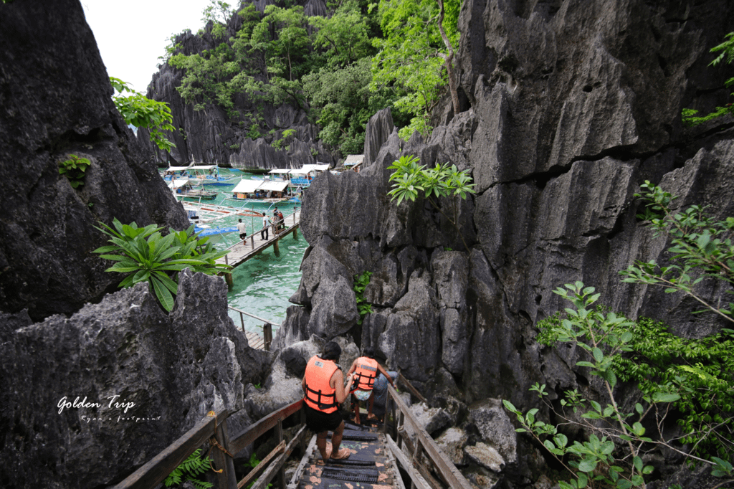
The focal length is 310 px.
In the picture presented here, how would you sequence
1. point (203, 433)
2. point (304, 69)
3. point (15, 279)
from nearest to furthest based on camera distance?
point (203, 433), point (15, 279), point (304, 69)

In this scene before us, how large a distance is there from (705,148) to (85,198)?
8.72m

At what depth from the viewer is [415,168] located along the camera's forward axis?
6562mm

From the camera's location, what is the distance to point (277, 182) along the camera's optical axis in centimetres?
2772

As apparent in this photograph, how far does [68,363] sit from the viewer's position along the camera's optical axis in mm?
2422

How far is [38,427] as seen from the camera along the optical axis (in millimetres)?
2238

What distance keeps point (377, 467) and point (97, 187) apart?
16.0ft

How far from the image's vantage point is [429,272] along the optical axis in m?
8.05

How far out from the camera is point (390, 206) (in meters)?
8.07

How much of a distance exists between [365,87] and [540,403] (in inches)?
1060

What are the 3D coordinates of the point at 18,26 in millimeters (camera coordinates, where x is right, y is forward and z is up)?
(-3233, 2844, 2021)

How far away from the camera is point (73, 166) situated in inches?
130

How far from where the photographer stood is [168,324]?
307 cm

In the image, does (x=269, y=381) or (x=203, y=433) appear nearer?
(x=203, y=433)

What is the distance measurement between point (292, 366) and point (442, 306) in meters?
3.74

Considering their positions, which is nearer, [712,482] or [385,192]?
[712,482]

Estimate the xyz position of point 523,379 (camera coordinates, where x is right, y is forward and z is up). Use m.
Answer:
(3.73, 7.28, -3.21)

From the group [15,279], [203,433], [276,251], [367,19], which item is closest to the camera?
[203,433]

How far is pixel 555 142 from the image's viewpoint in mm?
6191

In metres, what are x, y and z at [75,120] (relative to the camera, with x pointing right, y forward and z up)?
(-3.25, 3.41, 1.38)

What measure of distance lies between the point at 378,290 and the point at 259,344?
230 inches

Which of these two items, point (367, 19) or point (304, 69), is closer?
point (367, 19)

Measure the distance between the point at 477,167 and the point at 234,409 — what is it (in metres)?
6.85
